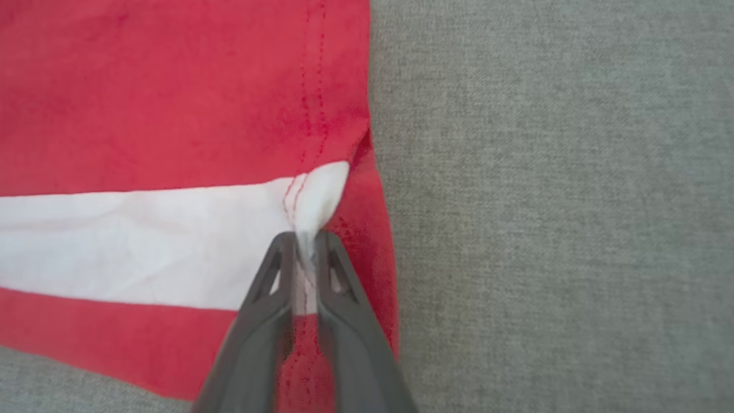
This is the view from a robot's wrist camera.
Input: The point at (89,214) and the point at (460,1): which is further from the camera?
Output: the point at (460,1)
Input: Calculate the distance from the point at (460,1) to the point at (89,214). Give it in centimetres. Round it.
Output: approximately 14 cm
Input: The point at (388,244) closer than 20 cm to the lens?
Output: yes
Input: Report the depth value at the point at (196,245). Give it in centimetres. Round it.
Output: approximately 11 cm
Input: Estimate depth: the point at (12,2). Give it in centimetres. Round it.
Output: approximately 12 cm
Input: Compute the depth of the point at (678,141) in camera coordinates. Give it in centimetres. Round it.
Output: approximately 12 cm
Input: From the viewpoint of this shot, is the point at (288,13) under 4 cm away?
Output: no
